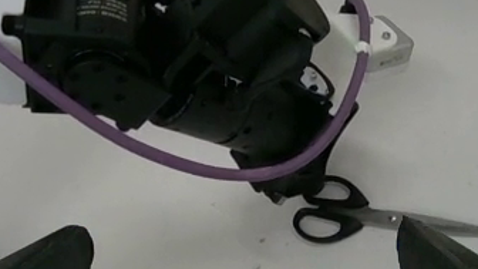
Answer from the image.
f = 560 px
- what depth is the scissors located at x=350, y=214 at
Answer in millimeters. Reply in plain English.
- About 483 mm from the camera.
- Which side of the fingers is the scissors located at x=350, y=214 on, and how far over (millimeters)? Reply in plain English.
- Roughly 81 mm to the right.
